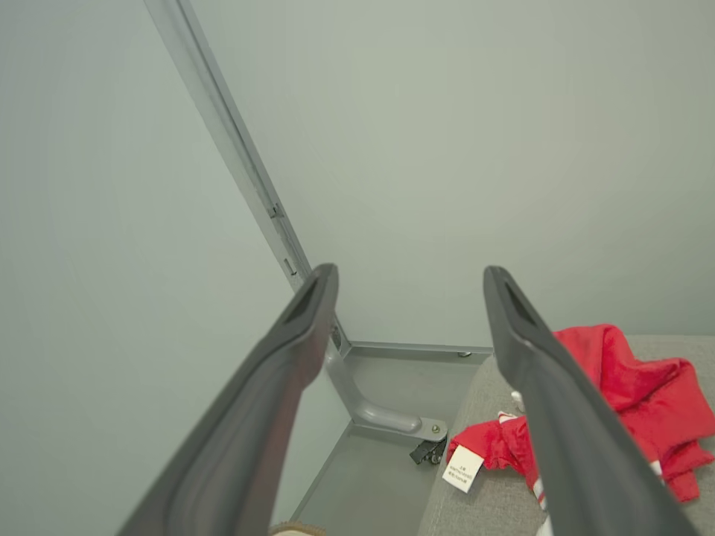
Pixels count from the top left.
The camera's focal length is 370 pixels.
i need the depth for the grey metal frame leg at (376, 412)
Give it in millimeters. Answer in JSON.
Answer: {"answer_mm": 790}
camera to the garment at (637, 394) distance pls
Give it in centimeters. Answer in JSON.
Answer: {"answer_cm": 27.1}
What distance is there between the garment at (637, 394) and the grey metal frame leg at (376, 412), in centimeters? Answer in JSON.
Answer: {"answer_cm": 58.8}
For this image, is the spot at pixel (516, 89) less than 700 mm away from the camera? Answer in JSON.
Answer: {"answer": true}
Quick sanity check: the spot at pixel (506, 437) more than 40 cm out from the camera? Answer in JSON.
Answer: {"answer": false}
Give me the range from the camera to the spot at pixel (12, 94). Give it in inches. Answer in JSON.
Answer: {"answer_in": 15.3}
